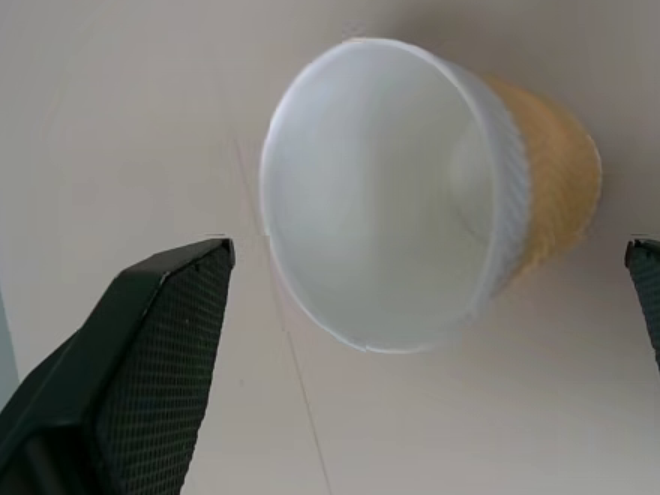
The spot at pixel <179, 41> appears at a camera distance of 317 mm.
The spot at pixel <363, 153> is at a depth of 168 mm.
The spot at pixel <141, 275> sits 77 mm from the camera.
